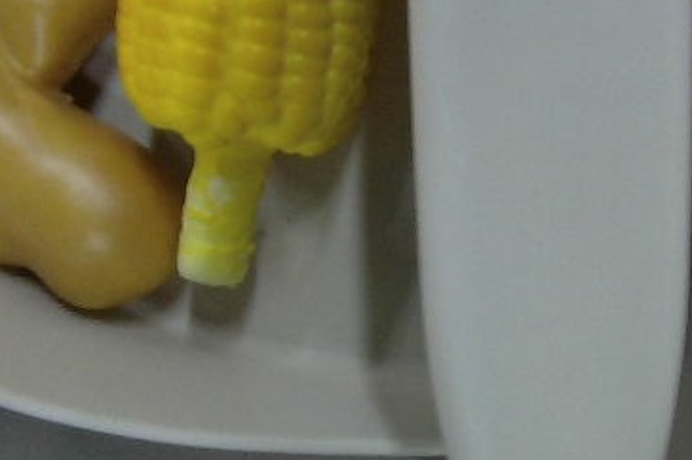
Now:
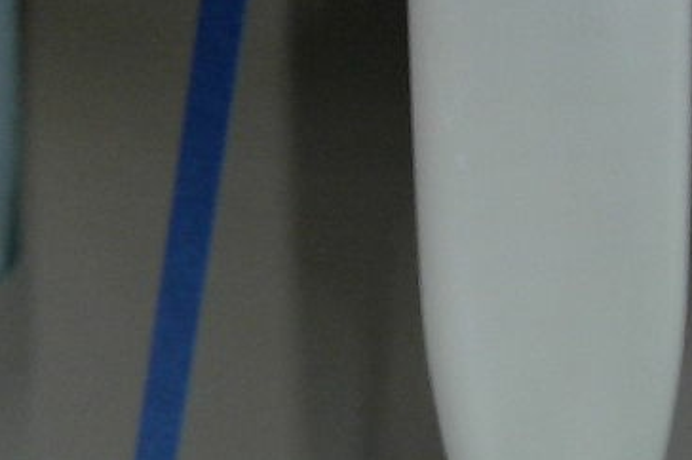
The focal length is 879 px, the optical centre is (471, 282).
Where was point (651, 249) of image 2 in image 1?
moved
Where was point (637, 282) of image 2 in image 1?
moved
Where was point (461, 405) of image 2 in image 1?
moved
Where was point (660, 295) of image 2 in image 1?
moved
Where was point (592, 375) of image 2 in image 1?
moved
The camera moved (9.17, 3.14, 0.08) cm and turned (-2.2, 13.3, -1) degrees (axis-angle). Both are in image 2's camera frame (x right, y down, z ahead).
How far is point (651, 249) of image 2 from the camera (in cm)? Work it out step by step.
In image 1: it moved, so can't triangulate
Estimated depth ≈ 11.9 cm
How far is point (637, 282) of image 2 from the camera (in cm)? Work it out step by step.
In image 1: it moved, so can't triangulate
Estimated depth ≈ 11.9 cm
